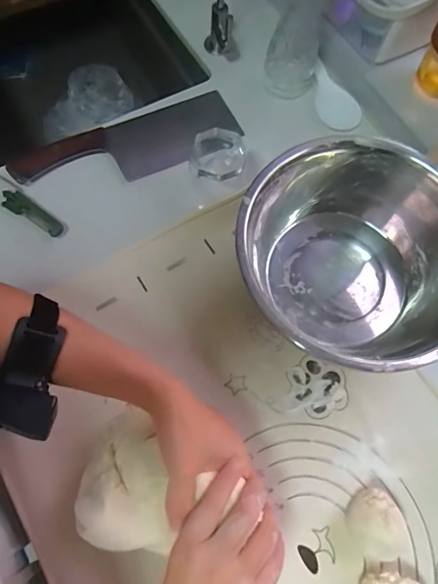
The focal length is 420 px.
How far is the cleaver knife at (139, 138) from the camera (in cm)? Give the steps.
Opposite edges: (16, 181), (231, 112)
Physical size parallel to the image plane ≈ 30.1 cm
Apparent size = √((231 - 16)² + (181 - 112)²) = 226 px
Distance from the camera = focal length · physical size / apparent size = 420 · 30.1 / 226 = 55.9 cm
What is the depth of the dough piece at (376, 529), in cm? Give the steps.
Opposite edges: (376, 487), (376, 561)
Physical size parallel to the image plane ≈ 7.1 cm
Apparent size = 561 - 487 = 74 px
Distance from the camera = focal length · physical size / apparent size = 420 · 7.1 / 74 = 40.3 cm
